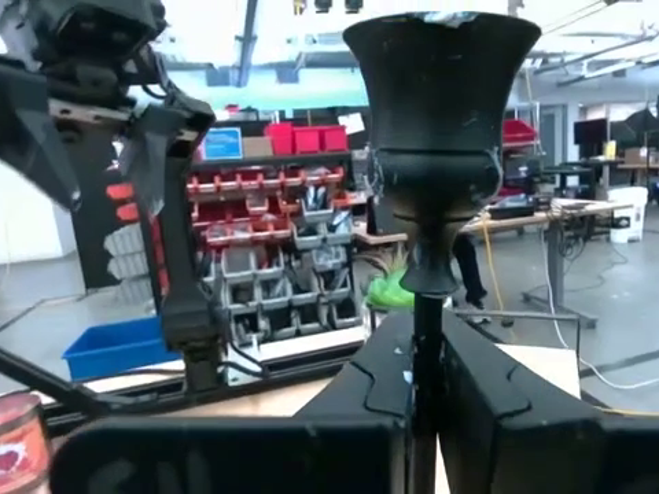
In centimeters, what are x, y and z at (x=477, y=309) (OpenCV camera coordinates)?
(109.9, 46.6, 320.9)

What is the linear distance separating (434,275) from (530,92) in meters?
5.410

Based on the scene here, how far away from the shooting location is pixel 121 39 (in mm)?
300

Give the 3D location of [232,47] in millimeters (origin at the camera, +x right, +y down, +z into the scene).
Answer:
(-1012, -2109, 4799)

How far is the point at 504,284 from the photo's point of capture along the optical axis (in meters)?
3.521

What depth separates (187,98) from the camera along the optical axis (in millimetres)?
361

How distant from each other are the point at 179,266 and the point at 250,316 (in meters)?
1.818

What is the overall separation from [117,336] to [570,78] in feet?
16.632

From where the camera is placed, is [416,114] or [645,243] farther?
[645,243]

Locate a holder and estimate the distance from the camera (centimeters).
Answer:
[438,153], 7.8 centimeters

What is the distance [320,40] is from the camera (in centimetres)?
487.9

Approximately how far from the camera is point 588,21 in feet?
14.791

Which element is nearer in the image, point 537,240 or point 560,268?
point 560,268

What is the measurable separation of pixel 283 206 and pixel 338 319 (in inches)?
27.91

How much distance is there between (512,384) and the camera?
0.063 meters

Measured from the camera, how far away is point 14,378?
24.10 inches

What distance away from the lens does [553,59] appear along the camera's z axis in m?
4.705

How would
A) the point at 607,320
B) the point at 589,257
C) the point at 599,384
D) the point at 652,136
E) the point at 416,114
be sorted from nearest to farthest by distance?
the point at 416,114 < the point at 599,384 < the point at 607,320 < the point at 589,257 < the point at 652,136
